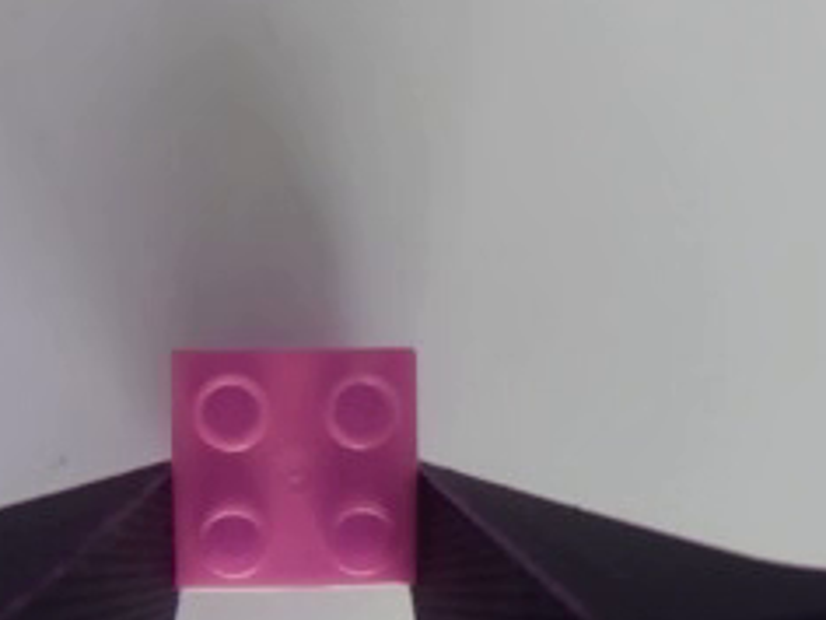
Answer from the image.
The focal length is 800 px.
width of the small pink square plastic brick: 1.2 inches.
